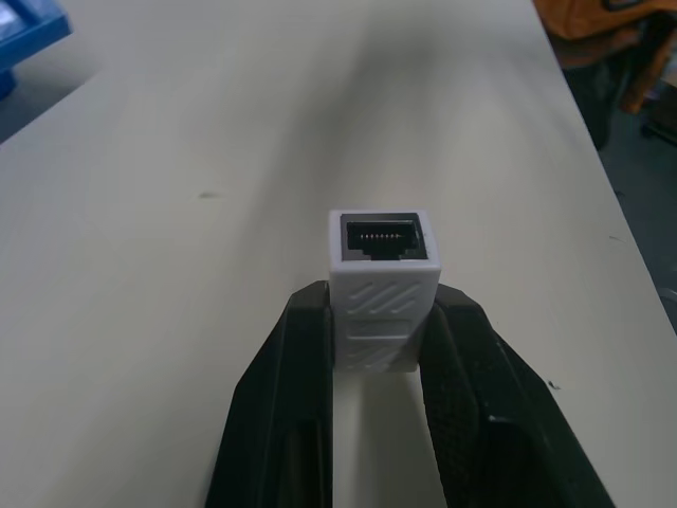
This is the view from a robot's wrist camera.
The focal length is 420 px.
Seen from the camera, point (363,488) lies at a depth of 88 millimetres.
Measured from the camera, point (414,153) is 185 millimetres away.
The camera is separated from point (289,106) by 207 millimetres.
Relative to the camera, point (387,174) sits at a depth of 173 millimetres.
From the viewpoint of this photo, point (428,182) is 171 millimetres away.
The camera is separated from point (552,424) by 60 millimetres.
